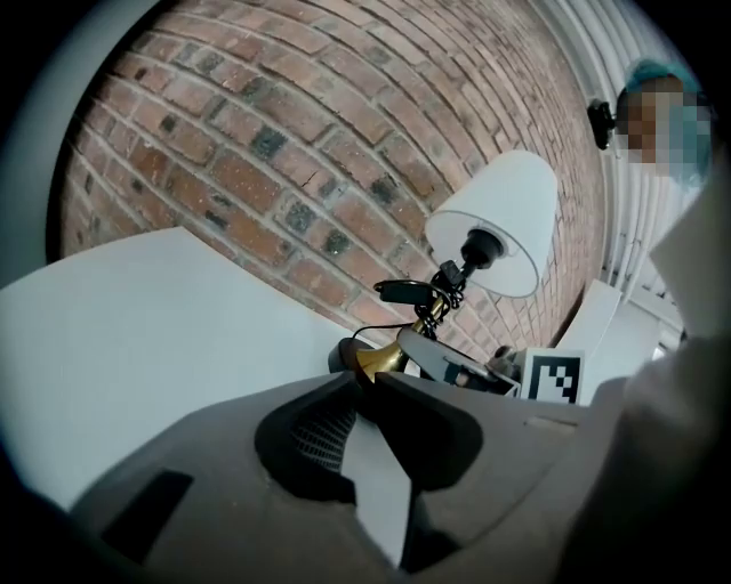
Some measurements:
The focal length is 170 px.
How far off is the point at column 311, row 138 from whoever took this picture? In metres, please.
about 0.187 m

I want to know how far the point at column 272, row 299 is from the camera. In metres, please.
about 0.230 m

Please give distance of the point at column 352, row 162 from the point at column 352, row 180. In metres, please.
about 0.027 m

